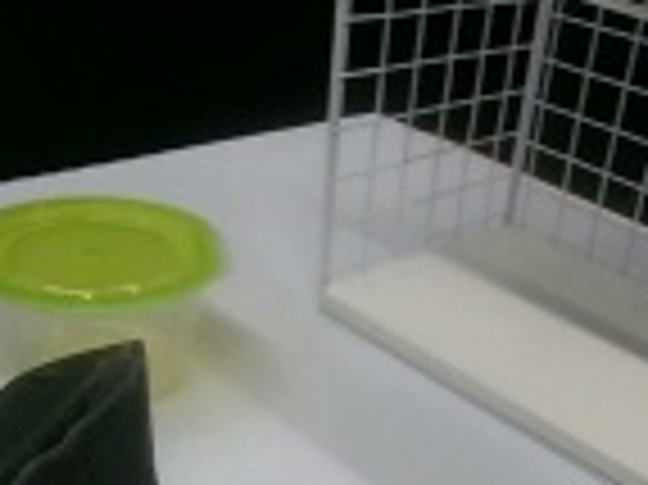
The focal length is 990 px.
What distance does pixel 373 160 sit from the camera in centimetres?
70.9

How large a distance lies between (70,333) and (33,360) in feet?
0.066

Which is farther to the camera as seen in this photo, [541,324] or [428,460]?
[541,324]

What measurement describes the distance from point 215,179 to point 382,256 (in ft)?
0.471

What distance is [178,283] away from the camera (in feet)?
1.325

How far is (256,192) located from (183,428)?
261mm

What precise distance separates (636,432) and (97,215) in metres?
0.256

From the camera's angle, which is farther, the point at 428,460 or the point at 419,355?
the point at 419,355

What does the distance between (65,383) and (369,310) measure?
40.8cm

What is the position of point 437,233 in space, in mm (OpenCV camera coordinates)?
(72, -5, 615)

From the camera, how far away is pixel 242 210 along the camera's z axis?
0.626 m

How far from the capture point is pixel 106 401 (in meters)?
0.087

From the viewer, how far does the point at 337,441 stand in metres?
0.414

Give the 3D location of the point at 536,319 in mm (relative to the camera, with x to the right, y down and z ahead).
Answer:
(109, 39, 496)

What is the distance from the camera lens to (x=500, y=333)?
48.1cm

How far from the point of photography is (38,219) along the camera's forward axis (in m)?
0.441

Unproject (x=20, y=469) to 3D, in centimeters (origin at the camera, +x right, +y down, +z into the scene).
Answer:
(-2.2, 1.7, 7.4)

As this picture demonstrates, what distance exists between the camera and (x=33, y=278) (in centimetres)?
39.7

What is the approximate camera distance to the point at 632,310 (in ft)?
1.685

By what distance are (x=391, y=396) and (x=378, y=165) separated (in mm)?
296
